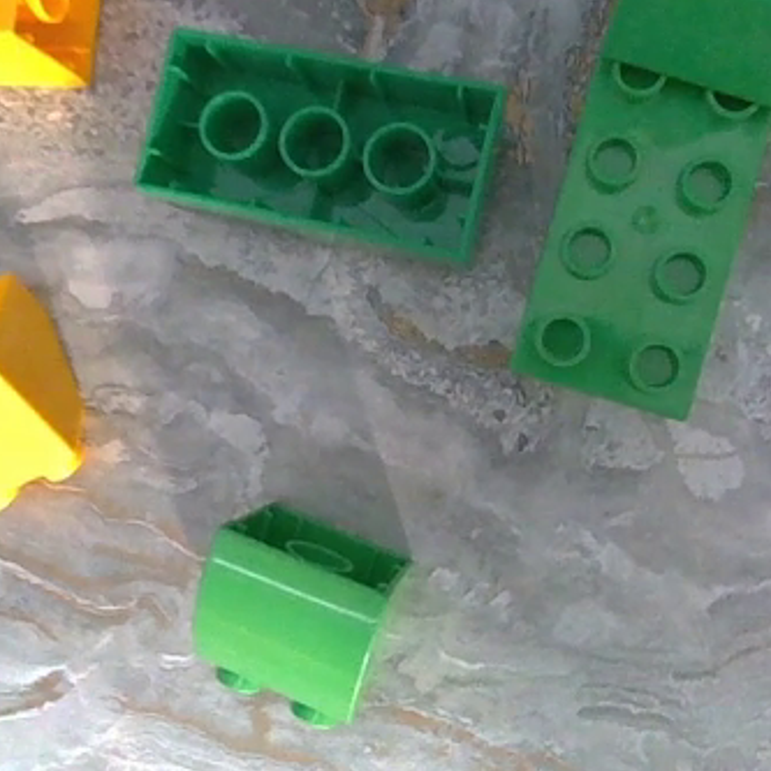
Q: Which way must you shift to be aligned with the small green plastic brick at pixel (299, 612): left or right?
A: left
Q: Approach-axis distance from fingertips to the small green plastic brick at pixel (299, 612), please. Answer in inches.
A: 1.8
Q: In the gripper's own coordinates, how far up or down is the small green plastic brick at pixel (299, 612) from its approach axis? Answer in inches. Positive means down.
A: 1.4
